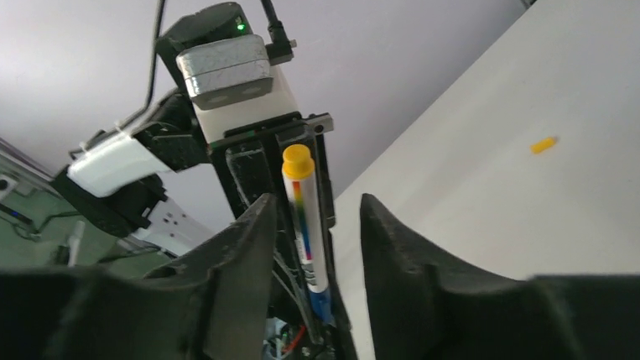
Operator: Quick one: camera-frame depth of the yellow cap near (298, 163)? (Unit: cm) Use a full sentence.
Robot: The camera sees the yellow cap near (298, 163) at a depth of 12.0 centimetres.
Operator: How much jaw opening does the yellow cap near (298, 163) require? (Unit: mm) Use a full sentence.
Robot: The yellow cap near (298, 163) is approximately 10 millimetres in width.
